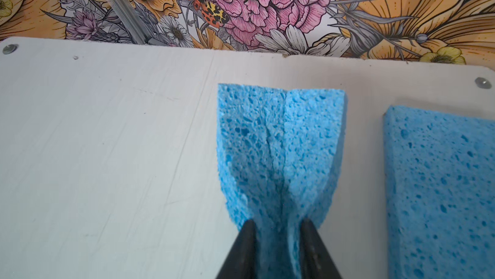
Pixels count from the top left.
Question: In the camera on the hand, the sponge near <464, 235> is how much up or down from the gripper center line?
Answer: You need 2.0 cm down.

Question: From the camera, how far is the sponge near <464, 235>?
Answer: Roughly 11.4 cm from the viewpoint.

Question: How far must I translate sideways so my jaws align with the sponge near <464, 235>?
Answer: 10.6 cm to the right to line up with the sponge near <464, 235>.

